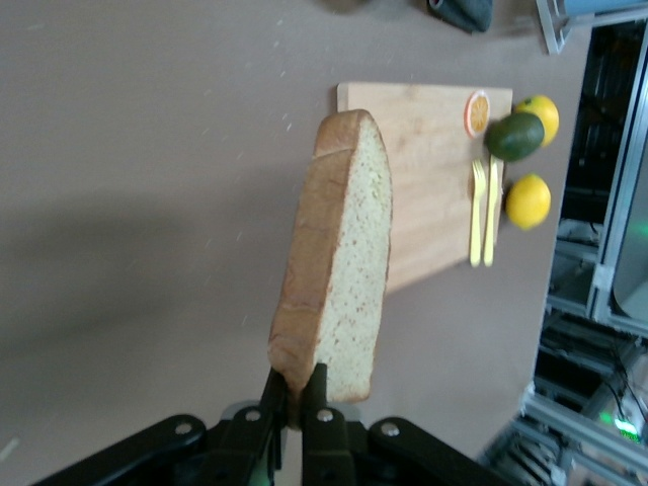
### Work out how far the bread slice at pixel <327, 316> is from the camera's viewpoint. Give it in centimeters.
14.5 cm

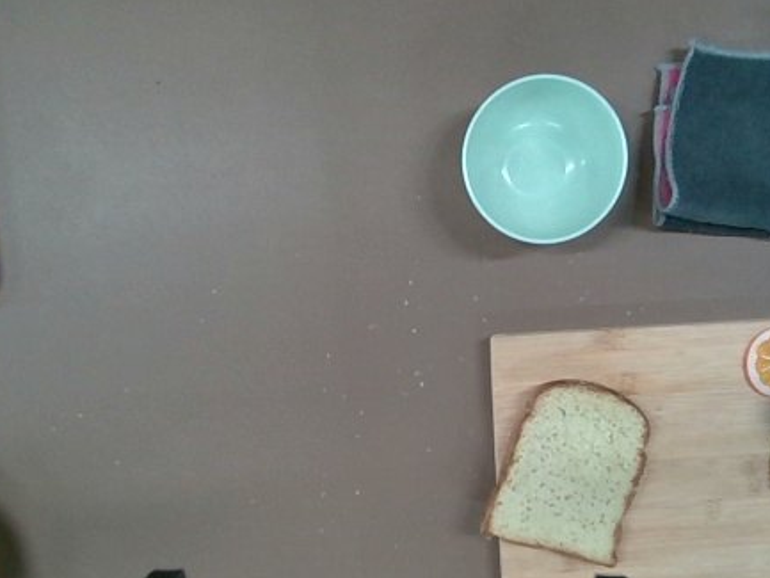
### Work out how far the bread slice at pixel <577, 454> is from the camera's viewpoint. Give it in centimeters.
55.3 cm

